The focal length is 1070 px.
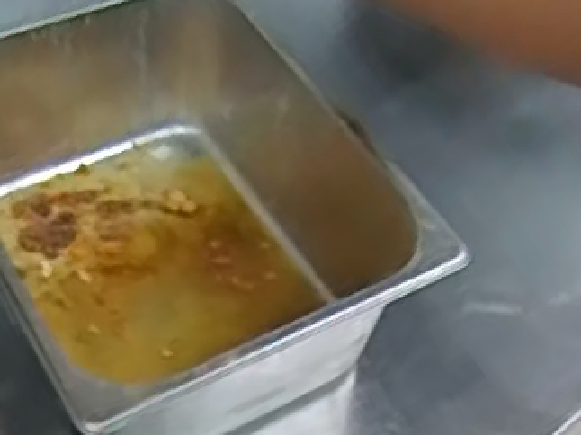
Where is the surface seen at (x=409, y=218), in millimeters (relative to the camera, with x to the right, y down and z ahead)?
(76, 1, 693)

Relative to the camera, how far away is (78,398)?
0.57 metres

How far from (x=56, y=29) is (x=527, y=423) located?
0.45 m

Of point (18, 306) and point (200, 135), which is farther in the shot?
point (200, 135)

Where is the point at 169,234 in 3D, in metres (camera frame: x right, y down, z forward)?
(-0.093, 0.013, 0.826)

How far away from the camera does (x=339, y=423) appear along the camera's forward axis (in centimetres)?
74.2

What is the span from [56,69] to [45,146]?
0.07 meters

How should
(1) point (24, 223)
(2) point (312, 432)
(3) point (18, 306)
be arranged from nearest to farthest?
(3) point (18, 306) → (2) point (312, 432) → (1) point (24, 223)

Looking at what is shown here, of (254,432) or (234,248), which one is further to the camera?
(234,248)

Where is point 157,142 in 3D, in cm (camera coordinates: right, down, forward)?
(-11.1, -6.2, 88.8)

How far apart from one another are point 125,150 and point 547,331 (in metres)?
0.37

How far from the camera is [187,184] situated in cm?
90.3

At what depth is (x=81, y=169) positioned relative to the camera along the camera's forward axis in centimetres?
86.5

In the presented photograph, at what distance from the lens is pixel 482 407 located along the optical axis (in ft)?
2.59

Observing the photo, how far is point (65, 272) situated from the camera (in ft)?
2.61

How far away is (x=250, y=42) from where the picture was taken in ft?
2.56

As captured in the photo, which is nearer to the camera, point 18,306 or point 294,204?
point 18,306

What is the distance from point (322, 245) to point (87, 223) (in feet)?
0.61

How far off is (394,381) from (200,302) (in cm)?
15.1

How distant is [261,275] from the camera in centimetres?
81.7

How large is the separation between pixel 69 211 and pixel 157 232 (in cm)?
7.1

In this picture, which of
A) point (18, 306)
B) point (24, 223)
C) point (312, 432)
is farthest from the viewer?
point (24, 223)

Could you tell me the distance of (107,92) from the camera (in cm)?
84.9
